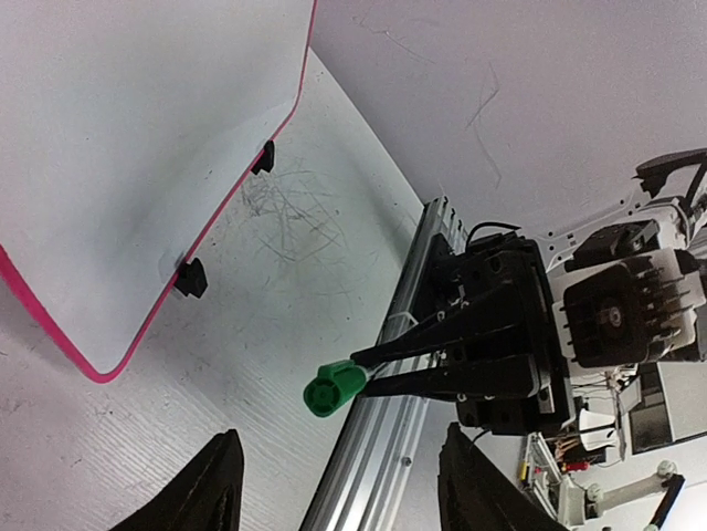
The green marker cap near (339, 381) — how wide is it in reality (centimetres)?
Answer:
That'd be about 1.6 centimetres.
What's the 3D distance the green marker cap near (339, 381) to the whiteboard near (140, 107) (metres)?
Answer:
Best guess: 0.147 metres.
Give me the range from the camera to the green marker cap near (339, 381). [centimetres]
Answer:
13.5 centimetres.
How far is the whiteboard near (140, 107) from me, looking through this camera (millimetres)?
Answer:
It's roughly 147 millimetres from the lens.
